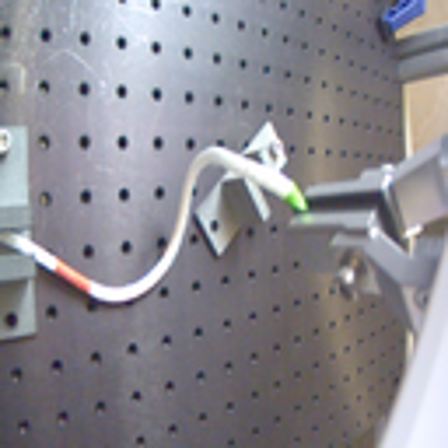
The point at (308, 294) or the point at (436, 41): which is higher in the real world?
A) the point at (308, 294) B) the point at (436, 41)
B) the point at (436, 41)
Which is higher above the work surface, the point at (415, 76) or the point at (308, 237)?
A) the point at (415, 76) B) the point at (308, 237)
B) the point at (308, 237)
